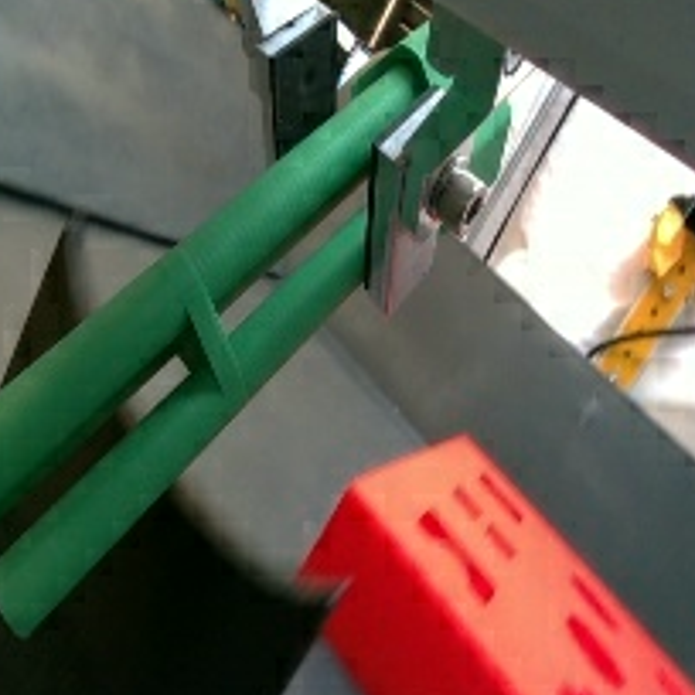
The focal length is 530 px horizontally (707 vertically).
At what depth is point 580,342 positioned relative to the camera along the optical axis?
0.581 m

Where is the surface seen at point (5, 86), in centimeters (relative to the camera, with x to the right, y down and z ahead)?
(-21.4, -12.2, 31.6)

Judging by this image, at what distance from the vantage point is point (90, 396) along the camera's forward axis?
93 mm

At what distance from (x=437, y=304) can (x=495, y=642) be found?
0.359 metres

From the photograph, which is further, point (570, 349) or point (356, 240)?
point (570, 349)

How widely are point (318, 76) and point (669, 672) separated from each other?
1.232ft

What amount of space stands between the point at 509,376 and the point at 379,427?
0.141 metres

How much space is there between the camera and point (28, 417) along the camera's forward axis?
8.8 centimetres

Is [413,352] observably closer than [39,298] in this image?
No

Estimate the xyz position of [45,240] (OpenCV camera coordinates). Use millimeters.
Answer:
(-184, -49, 312)

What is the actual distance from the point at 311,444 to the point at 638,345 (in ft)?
1.198

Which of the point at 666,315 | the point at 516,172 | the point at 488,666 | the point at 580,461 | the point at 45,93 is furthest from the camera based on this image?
the point at 516,172

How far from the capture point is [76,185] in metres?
0.358

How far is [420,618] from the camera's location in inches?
8.73

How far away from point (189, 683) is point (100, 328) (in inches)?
3.16

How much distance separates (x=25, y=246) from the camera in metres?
0.292

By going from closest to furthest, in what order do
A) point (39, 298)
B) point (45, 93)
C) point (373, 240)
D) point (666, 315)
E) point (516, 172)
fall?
1. point (373, 240)
2. point (39, 298)
3. point (45, 93)
4. point (666, 315)
5. point (516, 172)

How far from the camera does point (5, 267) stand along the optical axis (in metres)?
0.265

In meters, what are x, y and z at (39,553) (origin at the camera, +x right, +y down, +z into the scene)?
(-0.056, 0.028, 0.095)

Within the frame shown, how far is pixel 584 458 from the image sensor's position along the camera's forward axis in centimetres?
50.2

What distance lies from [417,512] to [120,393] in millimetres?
190

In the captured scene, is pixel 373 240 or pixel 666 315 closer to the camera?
pixel 373 240

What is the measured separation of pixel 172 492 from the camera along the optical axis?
0.141m
